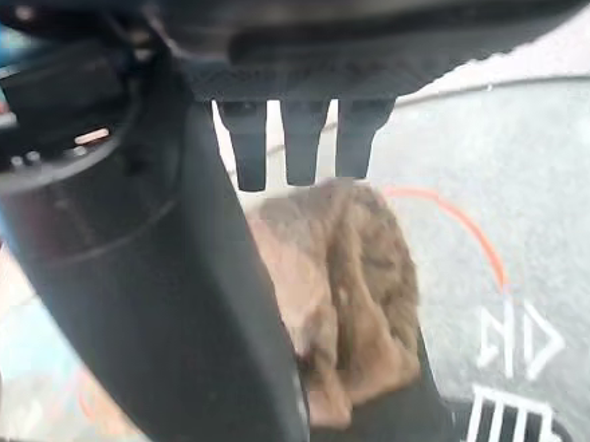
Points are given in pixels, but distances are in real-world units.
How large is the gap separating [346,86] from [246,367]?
0.06 m

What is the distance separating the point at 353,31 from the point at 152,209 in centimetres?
3.6

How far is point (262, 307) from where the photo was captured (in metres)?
0.08

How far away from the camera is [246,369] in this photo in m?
0.08

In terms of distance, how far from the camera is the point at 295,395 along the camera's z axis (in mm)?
94

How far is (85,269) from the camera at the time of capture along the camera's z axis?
0.06 m

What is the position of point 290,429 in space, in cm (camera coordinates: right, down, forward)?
(-0.1, 4.8, 9.5)

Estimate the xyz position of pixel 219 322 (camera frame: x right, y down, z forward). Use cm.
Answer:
(-1.3, 1.8, 7.2)

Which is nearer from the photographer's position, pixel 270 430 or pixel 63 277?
pixel 63 277

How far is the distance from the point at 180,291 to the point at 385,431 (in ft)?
0.40

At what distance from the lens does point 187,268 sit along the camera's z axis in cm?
6.4

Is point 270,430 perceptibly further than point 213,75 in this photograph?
Yes

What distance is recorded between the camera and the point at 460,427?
5.86 inches

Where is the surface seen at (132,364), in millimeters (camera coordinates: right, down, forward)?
(-29, 26, 71)

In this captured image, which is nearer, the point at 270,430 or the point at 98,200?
the point at 98,200

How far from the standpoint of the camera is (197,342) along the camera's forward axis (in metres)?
0.07

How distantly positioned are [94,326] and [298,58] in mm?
53

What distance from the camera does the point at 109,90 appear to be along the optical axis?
5.3 centimetres

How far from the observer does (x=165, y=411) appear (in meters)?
0.08

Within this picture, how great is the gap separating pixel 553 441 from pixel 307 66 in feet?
0.59

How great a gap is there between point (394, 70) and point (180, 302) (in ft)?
0.16
